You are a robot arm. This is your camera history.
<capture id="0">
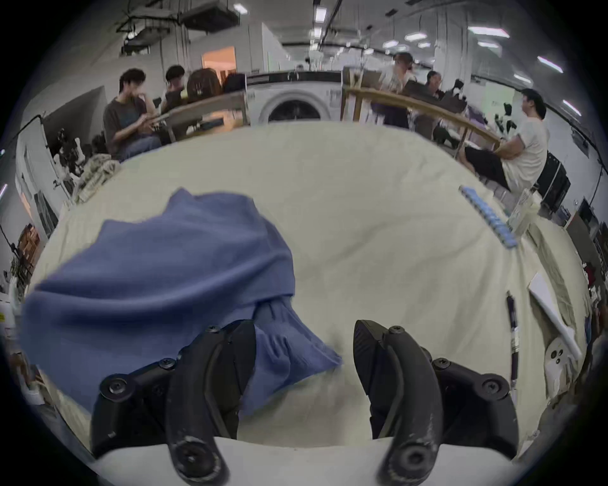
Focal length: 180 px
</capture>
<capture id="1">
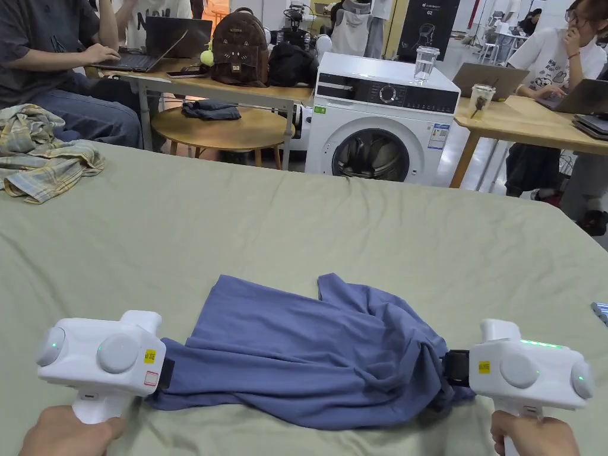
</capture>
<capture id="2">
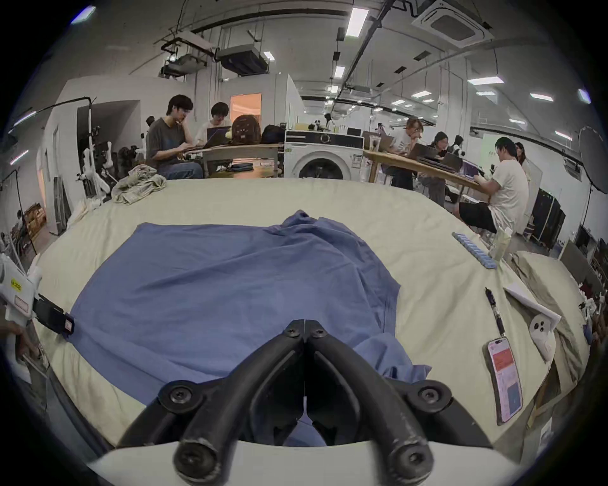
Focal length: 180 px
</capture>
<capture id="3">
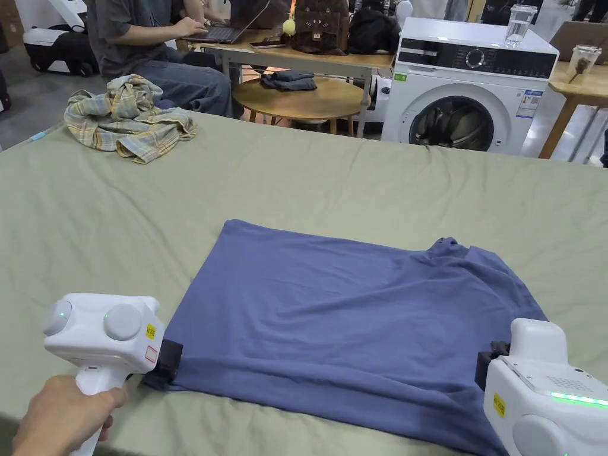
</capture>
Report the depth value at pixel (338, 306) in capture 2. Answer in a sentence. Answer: Its depth is about 25.1 centimetres.
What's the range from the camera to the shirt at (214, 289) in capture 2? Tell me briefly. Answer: Somewhere near 25.9 centimetres.
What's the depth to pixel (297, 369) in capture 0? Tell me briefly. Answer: Depth: 11.5 centimetres.
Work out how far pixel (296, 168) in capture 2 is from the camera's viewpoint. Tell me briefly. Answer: Approximately 129.8 centimetres.
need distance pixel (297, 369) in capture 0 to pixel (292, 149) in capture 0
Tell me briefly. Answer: 44.3 centimetres
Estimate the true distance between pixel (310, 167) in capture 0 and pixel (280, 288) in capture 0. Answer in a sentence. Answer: It comes to 26.4 centimetres.
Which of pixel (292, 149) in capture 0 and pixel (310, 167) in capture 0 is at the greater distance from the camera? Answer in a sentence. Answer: The farther one is pixel (292, 149) in capture 0.
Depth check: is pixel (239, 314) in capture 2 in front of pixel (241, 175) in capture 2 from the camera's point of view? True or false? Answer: True.
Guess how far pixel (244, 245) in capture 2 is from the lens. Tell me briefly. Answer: Estimated at 35.7 centimetres.
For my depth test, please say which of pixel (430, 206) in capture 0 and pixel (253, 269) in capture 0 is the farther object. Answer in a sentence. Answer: I'd go with pixel (430, 206) in capture 0.
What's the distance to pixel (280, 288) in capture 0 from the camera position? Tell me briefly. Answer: 16.4 centimetres from the camera.
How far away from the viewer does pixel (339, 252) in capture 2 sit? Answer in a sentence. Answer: The camera is 32.8 centimetres from pixel (339, 252) in capture 2.
